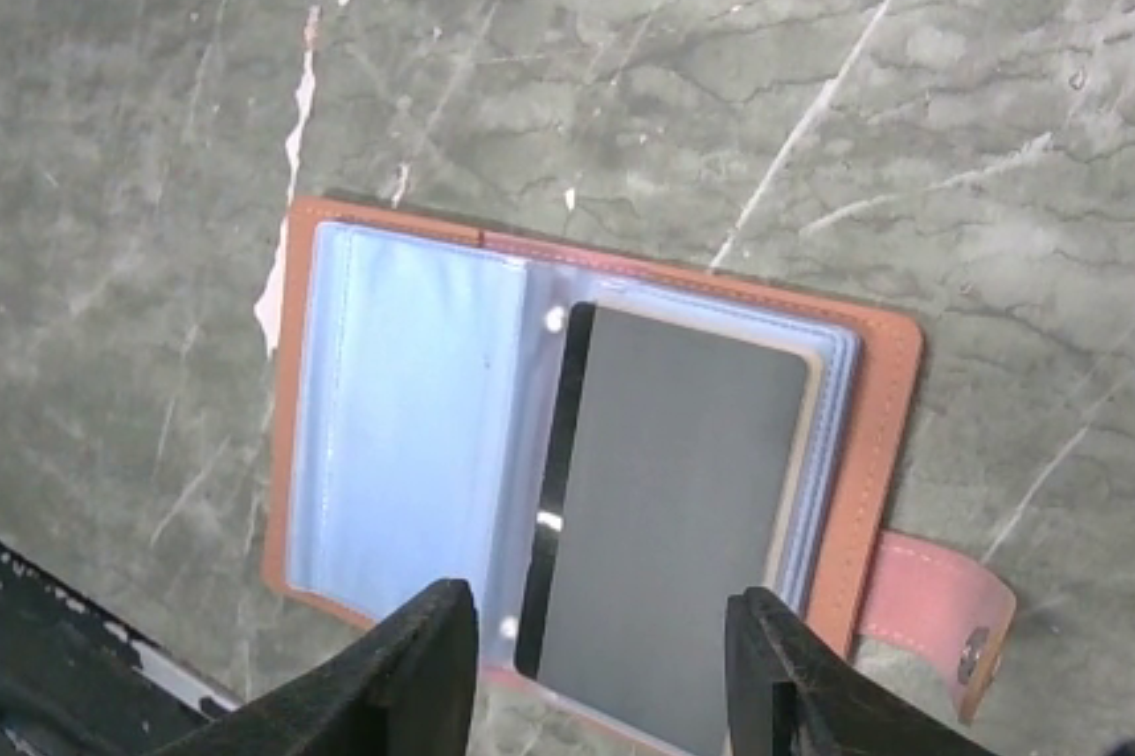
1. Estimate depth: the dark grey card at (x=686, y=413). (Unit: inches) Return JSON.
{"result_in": 8.2}
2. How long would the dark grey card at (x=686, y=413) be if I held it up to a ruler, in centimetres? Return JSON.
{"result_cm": 8.5}
